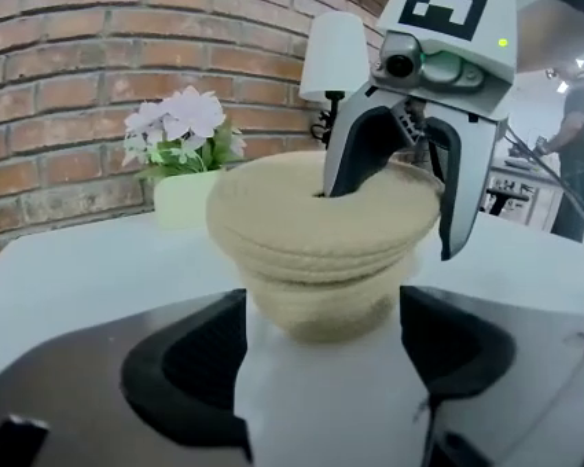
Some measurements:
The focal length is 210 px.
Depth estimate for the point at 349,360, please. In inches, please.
Looks like 4.9 inches.
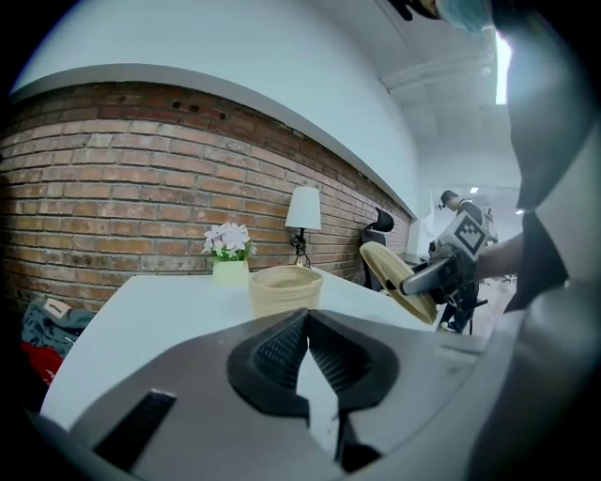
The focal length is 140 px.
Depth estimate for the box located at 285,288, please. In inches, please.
Looks like 10.4 inches.
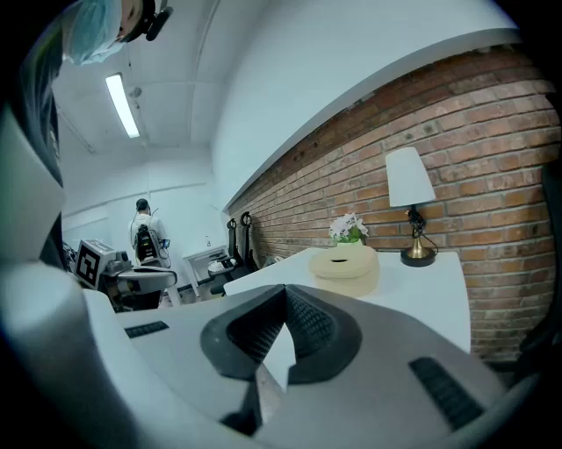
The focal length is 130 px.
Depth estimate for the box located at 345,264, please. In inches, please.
Looks like 13.5 inches.
